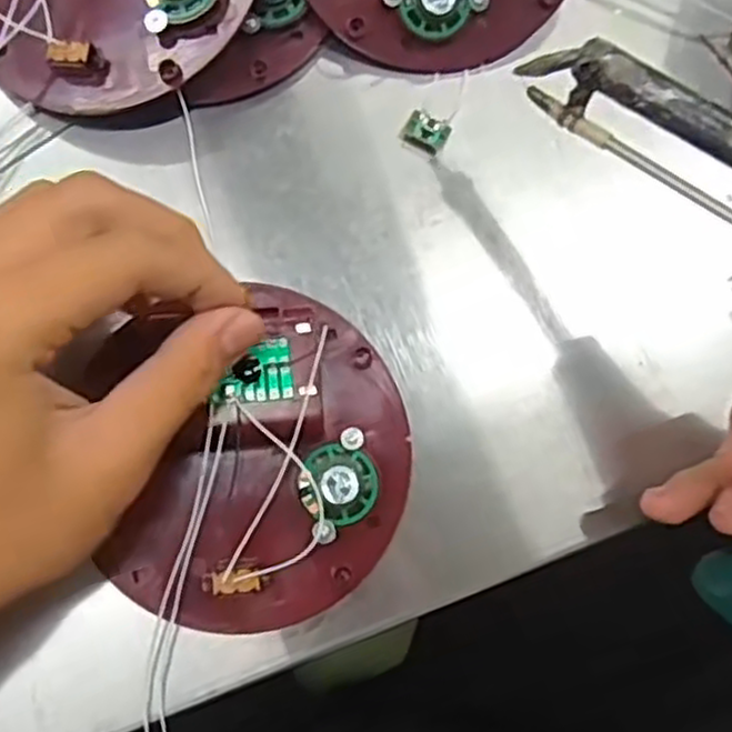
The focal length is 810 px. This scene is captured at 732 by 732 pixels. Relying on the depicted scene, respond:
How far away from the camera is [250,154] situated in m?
0.408

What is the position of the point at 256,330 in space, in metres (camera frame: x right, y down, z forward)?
(-0.034, -0.011, 0.249)

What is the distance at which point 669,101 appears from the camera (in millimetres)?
237

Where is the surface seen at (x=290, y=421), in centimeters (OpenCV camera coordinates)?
(-2.6, 1.9, 27.8)

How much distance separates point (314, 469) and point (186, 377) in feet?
0.236

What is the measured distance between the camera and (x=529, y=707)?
0.440 m

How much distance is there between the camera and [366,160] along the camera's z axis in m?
0.414

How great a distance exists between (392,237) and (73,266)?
0.792ft

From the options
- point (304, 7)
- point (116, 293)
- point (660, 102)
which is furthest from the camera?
point (304, 7)

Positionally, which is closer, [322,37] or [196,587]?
[196,587]

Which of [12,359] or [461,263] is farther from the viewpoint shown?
[461,263]

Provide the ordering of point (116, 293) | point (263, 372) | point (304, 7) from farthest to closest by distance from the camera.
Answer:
point (304, 7) > point (263, 372) > point (116, 293)

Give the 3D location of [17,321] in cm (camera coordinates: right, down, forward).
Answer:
(-8.5, -1.1, 19.1)

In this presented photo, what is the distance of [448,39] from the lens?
31.8 centimetres

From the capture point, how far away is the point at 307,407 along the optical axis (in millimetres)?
276

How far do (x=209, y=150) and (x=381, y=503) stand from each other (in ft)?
0.693

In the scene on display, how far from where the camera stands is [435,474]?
447 mm

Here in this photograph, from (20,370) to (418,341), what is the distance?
0.885 ft

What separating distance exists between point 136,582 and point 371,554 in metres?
0.084

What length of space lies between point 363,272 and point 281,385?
170 mm

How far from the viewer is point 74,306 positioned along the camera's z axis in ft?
0.667

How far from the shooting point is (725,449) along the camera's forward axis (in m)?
0.265

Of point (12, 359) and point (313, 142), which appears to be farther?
point (313, 142)
